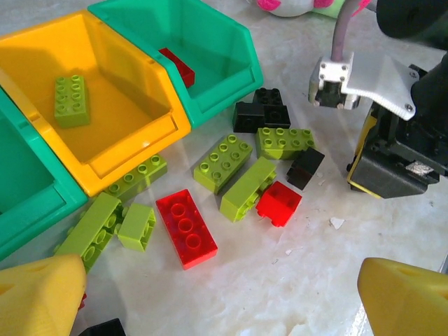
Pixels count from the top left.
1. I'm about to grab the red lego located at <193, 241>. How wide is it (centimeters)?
3.1
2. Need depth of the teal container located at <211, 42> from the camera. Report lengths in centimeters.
35.9
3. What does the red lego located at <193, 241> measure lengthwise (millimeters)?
65
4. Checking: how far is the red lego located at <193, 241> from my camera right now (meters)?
0.236
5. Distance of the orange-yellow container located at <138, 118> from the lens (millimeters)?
326
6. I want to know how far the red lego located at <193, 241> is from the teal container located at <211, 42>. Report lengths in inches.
10.2
